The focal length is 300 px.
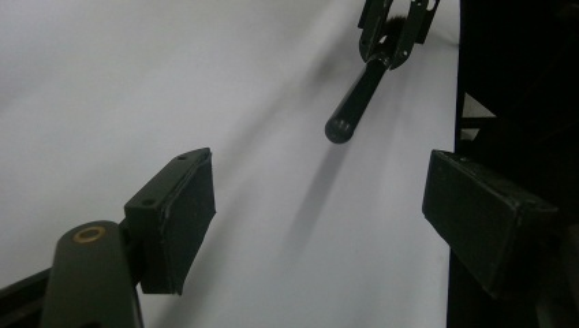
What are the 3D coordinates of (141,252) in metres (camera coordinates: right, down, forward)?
(-0.033, 0.020, 0.066)

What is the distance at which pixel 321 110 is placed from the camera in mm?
220

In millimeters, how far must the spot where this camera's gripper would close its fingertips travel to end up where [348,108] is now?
37

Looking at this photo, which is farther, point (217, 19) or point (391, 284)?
point (217, 19)

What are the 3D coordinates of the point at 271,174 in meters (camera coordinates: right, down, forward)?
(-0.011, 0.006, 0.179)

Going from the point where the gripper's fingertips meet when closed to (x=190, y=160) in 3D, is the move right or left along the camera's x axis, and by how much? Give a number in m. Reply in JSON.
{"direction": "left", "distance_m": 0.039}

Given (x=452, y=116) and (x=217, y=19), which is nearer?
(x=217, y=19)

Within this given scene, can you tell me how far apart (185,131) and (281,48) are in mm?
110

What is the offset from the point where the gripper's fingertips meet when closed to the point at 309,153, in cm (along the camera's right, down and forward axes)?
(0.3, -1.4, 8.3)

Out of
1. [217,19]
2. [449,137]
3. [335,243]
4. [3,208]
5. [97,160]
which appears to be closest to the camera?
[3,208]

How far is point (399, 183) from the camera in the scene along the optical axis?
0.708 ft

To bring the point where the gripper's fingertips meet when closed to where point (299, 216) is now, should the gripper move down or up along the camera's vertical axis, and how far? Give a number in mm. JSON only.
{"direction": "down", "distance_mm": 23}

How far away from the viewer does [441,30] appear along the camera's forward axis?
348 mm

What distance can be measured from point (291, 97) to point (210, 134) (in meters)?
0.068

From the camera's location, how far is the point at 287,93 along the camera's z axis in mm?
213

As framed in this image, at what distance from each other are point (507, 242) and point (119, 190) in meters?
0.152

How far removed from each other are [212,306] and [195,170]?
0.082m

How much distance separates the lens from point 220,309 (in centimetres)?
13.6

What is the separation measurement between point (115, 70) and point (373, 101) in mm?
186

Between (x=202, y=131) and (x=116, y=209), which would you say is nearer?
(x=116, y=209)

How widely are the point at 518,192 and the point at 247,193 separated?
0.410 feet

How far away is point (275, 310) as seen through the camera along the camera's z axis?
0.144 meters

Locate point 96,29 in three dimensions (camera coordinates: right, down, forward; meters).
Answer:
(-0.117, -0.081, 0.177)

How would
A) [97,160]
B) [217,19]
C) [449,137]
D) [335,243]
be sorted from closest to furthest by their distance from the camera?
[97,160]
[335,243]
[217,19]
[449,137]

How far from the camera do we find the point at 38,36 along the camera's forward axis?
0.530ft

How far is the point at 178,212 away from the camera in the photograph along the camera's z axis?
7.2 centimetres

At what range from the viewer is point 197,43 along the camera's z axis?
20.3 cm
